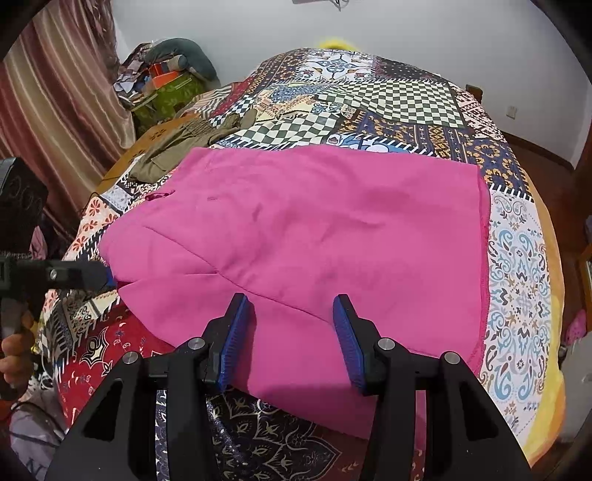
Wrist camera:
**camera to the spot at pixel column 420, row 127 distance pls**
Around 0.286 m

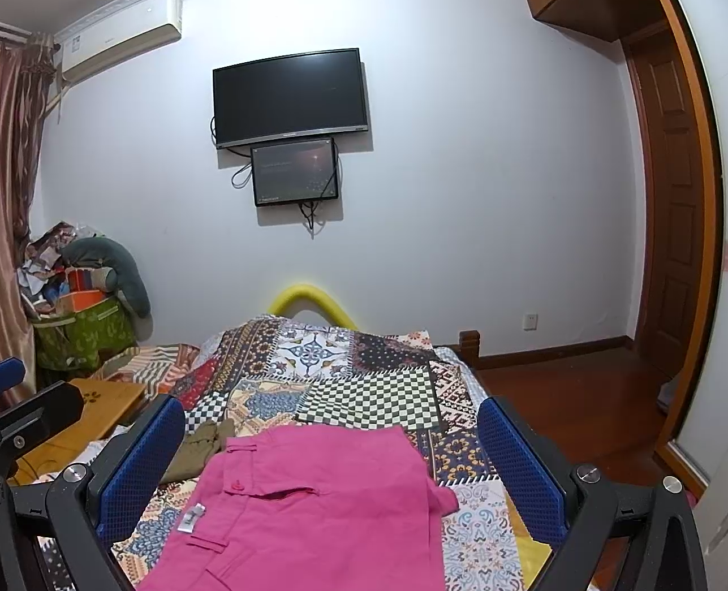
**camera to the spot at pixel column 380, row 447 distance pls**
Around 0.546 m

